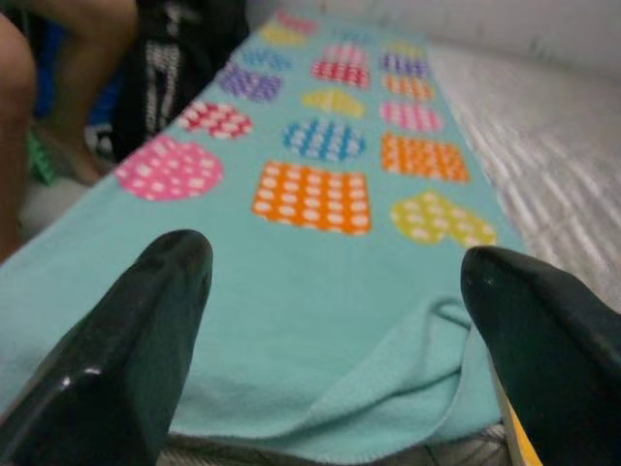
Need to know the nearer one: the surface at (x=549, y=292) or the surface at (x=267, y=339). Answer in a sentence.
Comparing the surface at (x=549, y=292) and the surface at (x=267, y=339), the smaller distance from the camera belongs to the surface at (x=549, y=292).
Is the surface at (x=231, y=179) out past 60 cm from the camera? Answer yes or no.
no
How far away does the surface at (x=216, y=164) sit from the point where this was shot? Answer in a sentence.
The surface at (x=216, y=164) sits 49.3 cm from the camera.
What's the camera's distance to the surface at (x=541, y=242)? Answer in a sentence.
The surface at (x=541, y=242) sits 47.6 cm from the camera.
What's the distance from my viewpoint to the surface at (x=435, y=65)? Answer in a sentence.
Along the camera's viewing axis, the surface at (x=435, y=65) is 105.1 cm out.
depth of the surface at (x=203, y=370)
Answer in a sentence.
The surface at (x=203, y=370) has a depth from the camera of 27.3 cm.
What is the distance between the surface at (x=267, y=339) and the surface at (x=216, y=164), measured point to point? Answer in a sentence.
A string stretched from the surface at (x=267, y=339) to the surface at (x=216, y=164) would measure 27.0 cm.
